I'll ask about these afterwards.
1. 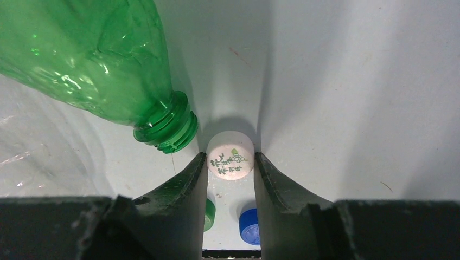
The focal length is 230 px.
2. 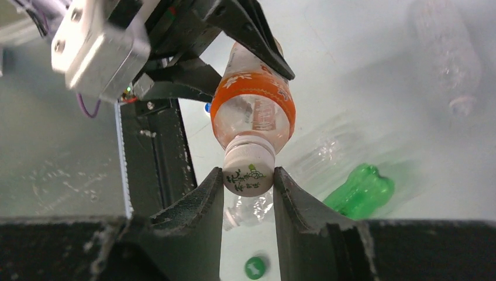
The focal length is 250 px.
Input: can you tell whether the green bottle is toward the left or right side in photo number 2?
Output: Right.
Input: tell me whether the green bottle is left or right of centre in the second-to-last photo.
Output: Left.
